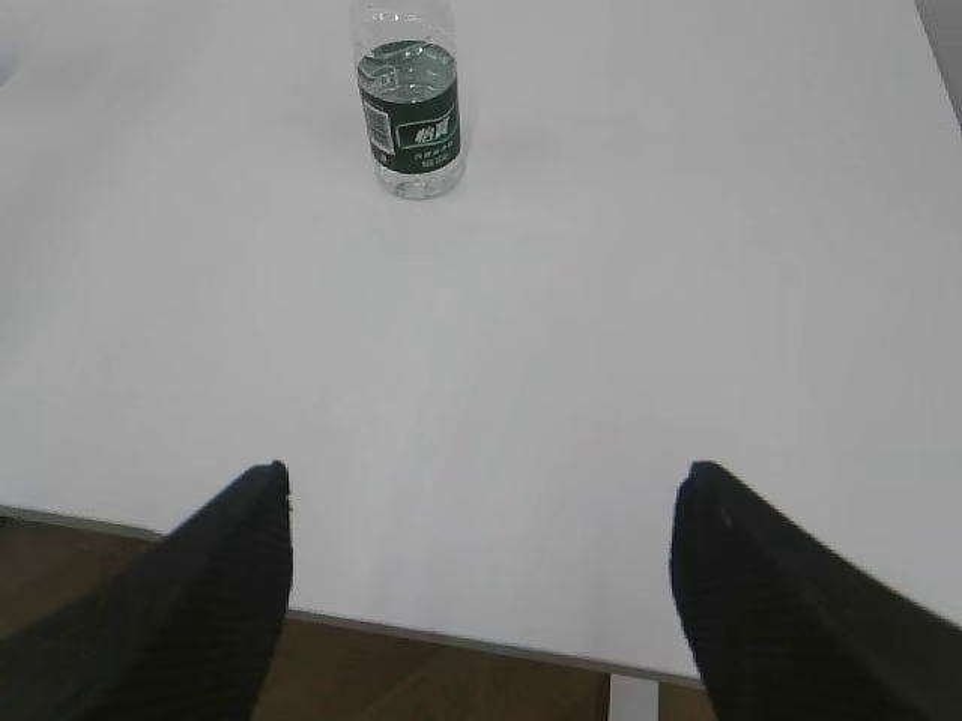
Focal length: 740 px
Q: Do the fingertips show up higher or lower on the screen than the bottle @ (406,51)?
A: lower
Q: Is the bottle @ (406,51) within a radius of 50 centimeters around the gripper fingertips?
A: yes
